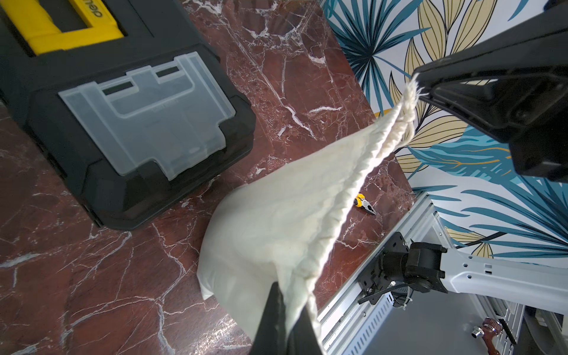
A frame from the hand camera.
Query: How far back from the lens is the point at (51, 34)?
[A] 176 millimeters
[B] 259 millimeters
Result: [A] 176 millimeters
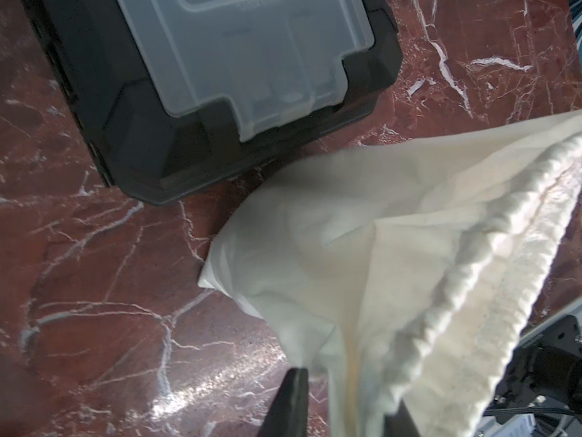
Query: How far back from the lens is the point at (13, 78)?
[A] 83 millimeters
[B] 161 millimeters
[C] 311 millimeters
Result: [C] 311 millimeters
